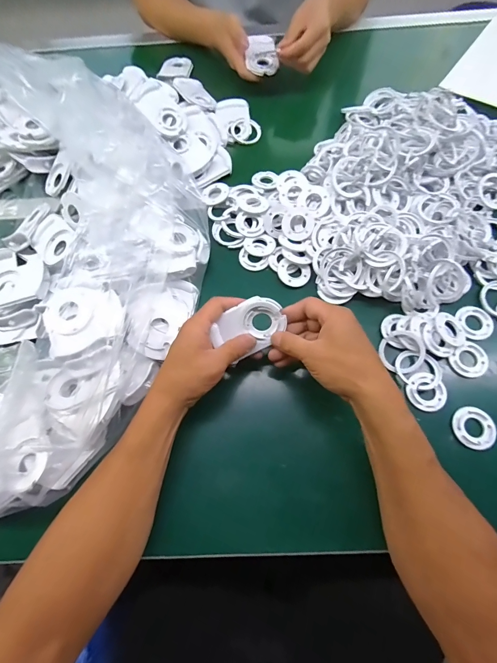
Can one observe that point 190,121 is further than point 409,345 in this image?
Yes

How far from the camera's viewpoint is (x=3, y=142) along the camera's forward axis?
1.618 feet

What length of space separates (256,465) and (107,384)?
0.19 m

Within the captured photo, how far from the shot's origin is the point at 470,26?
601mm

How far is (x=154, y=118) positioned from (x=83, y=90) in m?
0.10

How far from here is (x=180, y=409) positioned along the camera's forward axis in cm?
32.7

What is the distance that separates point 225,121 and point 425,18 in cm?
48.3

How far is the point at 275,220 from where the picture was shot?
1.505 feet

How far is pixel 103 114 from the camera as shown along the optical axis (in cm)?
41.5

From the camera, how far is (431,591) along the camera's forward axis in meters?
0.26

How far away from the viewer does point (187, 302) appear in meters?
0.41

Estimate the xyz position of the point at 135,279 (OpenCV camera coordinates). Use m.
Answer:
(-0.135, -0.062, 0.383)

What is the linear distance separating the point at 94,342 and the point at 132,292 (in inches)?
2.82

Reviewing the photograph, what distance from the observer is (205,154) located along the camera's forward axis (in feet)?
1.65

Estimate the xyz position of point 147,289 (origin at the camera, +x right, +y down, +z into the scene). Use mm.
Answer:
(-122, -50, 387)

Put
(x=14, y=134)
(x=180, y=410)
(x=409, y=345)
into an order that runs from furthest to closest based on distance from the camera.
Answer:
1. (x=14, y=134)
2. (x=409, y=345)
3. (x=180, y=410)

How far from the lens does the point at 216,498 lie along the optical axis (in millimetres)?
347

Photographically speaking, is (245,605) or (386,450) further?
(245,605)

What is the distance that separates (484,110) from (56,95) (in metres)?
0.69

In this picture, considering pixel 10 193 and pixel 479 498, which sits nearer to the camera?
pixel 479 498

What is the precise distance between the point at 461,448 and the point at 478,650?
0.17 m

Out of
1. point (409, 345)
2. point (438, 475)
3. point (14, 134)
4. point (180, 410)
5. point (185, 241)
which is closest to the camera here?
point (438, 475)

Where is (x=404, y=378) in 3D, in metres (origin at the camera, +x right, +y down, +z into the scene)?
(0.183, 0.055, 0.375)
